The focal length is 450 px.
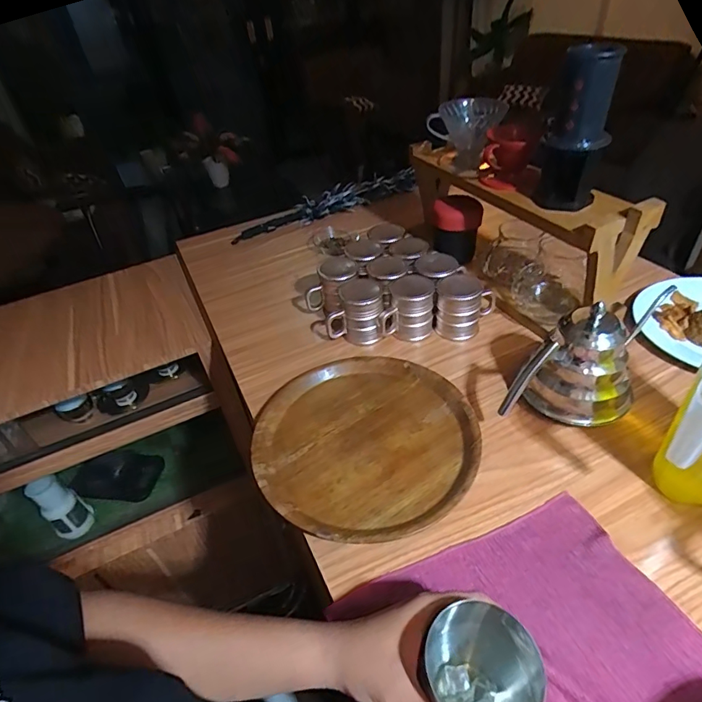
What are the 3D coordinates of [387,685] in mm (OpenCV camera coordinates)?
(27, 246, 334)

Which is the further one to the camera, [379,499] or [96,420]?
[96,420]

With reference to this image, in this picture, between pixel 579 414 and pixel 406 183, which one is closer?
pixel 579 414

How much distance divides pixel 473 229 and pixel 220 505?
83.4 cm

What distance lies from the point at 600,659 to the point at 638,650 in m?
0.035

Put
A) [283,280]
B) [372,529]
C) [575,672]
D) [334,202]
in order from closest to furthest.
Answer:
[575,672], [372,529], [283,280], [334,202]

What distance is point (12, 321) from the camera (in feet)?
3.477

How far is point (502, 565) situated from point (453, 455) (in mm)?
140

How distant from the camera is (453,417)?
61.3 cm

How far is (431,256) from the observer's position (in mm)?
790

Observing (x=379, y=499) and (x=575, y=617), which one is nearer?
(x=575, y=617)

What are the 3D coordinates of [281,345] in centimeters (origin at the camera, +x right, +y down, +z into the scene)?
(-11.8, -0.9, 77.2)

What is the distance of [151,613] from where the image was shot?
1.247 feet

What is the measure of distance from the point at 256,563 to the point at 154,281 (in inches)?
31.02

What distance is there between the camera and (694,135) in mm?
1736

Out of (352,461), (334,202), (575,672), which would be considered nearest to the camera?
(575,672)

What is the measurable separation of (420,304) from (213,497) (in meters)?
0.706

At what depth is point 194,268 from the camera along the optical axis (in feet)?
3.365

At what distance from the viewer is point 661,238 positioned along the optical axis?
212.6 centimetres

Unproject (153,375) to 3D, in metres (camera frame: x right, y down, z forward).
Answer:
(-0.433, 0.054, 0.995)

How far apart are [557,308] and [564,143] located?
0.243m

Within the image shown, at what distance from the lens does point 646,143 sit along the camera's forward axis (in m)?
1.676

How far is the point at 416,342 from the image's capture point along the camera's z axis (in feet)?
2.444
